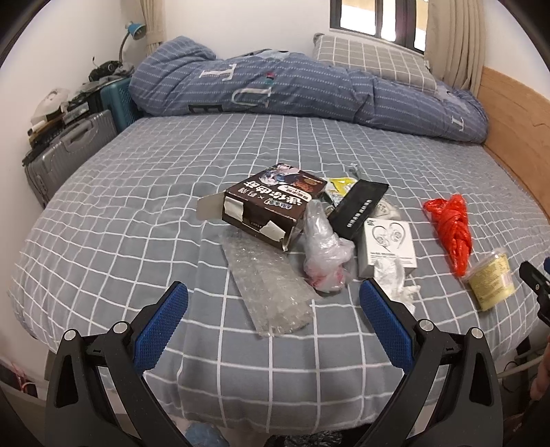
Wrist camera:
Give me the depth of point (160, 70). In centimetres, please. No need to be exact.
64 cm
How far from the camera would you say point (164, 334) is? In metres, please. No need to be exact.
0.08 m
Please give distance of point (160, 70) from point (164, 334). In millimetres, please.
1016 mm
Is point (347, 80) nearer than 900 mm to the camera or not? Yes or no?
yes
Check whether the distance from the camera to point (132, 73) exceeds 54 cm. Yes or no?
yes
